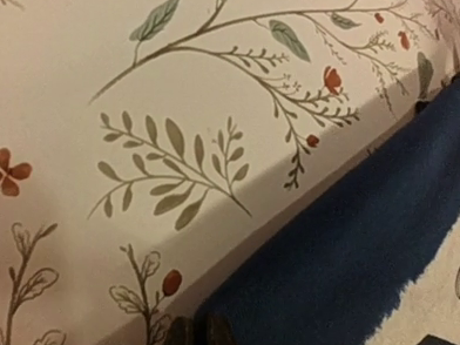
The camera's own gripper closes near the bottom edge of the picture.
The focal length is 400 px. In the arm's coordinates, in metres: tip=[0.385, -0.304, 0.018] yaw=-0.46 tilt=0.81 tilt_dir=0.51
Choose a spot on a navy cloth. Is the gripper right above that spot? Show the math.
Navy cloth: pixel (304, 304)
Spot straight below the gripper: (199, 331)
Gap right in the image ≈ 0.033 m
Gap up in the image ≈ 0.003 m
Image right, in the arm's axes = (cos(yaw), sin(yaw)) = (cos(-0.46), sin(-0.46)) = (0.896, -0.444)
Image up, in the arm's axes = (-sin(yaw), cos(yaw)) = (0.444, 0.896)
Move = gap right * image right + gap up * image up = 0.033 * (0.896, -0.444) + 0.003 * (0.444, 0.896) = (0.031, -0.012) m
New position = tip + move = (0.385, -0.304) + (0.031, -0.012) = (0.416, -0.316) m
Distance to move = sqrt(0.031^2 + (-0.012)^2) = 0.033 m
Lined up (within 0.02 m)? 0.033 >= 0.02, so no
